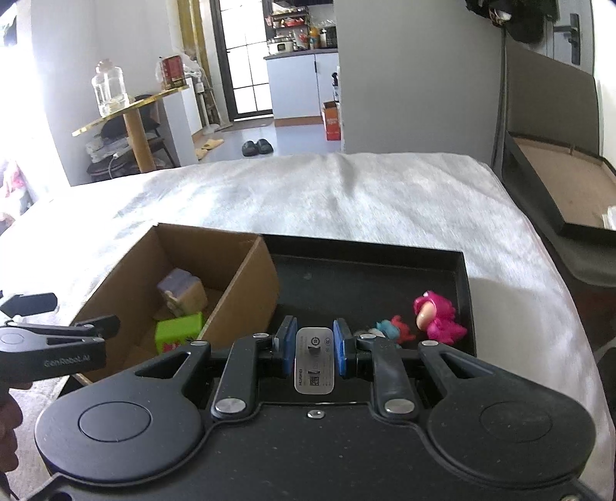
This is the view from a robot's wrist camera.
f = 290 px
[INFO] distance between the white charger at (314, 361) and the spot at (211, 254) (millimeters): 217
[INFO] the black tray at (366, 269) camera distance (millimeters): 347
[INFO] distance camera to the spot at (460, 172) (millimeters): 538
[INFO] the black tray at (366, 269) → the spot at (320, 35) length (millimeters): 2821
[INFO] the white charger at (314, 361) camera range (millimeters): 116
